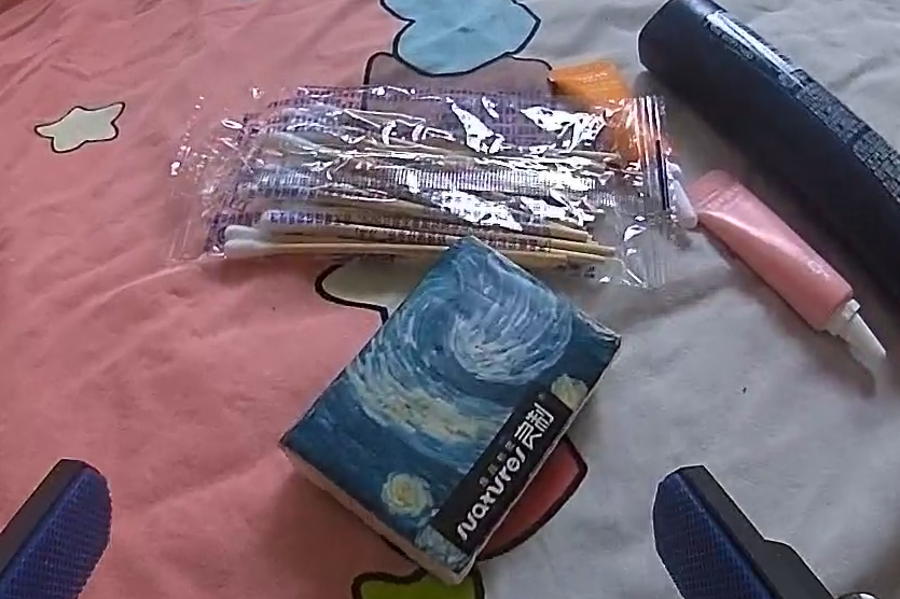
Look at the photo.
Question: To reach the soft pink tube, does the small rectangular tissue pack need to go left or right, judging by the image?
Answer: right

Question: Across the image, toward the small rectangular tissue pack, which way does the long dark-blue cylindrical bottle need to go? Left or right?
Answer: left

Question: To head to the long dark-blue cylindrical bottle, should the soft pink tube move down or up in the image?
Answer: up

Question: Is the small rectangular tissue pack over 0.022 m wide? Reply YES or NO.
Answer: YES.

